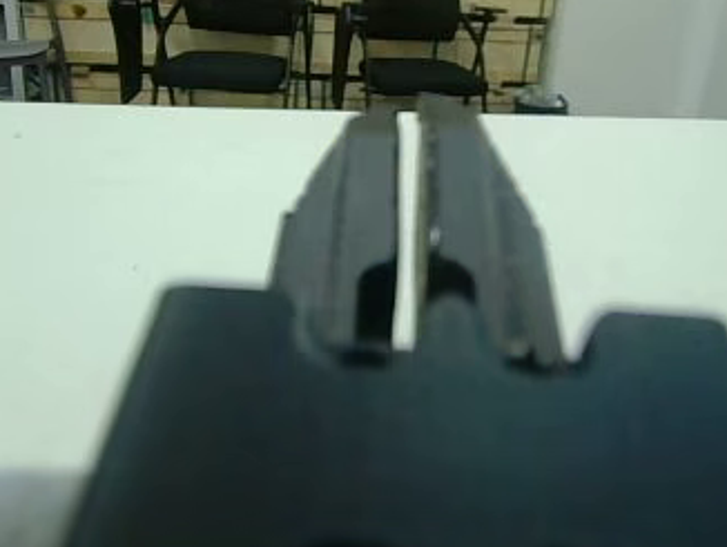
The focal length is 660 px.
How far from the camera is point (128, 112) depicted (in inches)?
23.46

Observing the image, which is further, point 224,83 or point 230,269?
point 224,83

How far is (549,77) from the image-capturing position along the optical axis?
100.37 inches

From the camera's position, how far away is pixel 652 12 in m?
2.408

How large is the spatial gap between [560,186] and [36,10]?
2624 mm

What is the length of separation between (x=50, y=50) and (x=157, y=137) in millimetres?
1938

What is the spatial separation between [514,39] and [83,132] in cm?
233.8

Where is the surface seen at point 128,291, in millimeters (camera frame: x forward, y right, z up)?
(322, -111, -7)

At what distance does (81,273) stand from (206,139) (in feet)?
0.751

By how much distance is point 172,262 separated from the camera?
1.142 ft

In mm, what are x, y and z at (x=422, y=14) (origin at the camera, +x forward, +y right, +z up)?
(2341, 218, 962)

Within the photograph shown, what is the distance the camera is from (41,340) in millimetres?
285

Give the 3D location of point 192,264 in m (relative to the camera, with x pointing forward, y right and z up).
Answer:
(0.346, -0.087, 0.005)

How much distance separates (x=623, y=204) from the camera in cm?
45.8

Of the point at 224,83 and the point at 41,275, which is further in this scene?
the point at 224,83

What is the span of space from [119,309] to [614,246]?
0.910ft

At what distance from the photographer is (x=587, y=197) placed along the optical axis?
46.3 cm

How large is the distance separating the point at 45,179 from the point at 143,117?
0.162m

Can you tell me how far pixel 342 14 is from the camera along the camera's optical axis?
2.286m

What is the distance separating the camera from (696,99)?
2578mm
